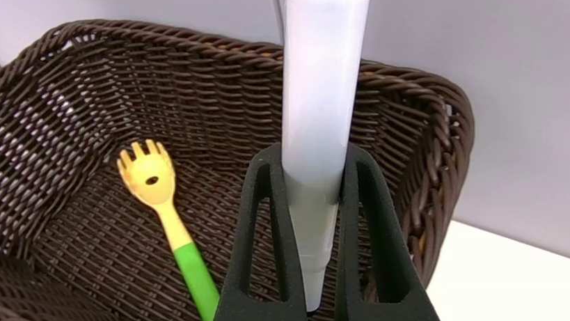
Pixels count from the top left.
If I'm looking through this camera, how far away is the pasta fork at pixel 169,222? I need it in centimetres. Round it. Number only.

29

Distance of the spot at pixel 93,15 from the lens? I need it in centimetres. Round it. Number only.

33

I want to know how far the spot at pixel 83,143 is from the camera. I need it in centimetres. Round it. Number only.

34

Which of the spot at pixel 555,50 or the spot at pixel 131,56 is the shorter distance from the camera?

spot at pixel 555,50

Need the camera-distance difference: the spot at pixel 185,91 minus the spot at pixel 558,217. I need it in centimetres. Round it. Number only.

5

